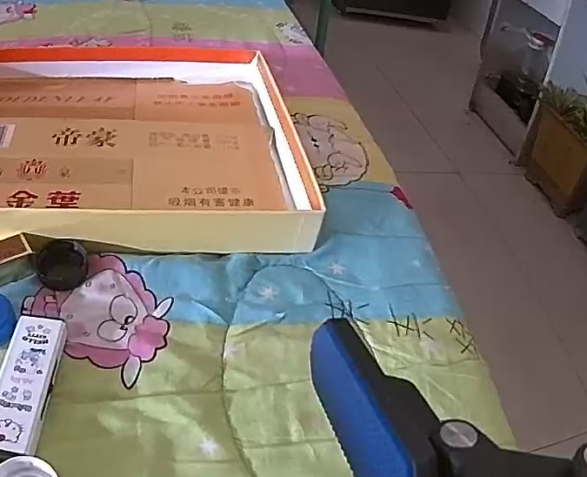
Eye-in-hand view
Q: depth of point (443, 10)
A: about 2346 millimetres
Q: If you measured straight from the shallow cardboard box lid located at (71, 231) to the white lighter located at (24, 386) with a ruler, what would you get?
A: about 99 millimetres
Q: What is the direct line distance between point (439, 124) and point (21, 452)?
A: about 1628 millimetres
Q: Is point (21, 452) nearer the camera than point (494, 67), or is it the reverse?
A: point (21, 452)
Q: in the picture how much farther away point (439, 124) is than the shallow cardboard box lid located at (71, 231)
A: about 1364 millimetres
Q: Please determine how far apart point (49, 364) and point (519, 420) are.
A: about 895 millimetres
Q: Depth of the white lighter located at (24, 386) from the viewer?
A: about 212 millimetres
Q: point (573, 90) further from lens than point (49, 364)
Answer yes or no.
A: yes
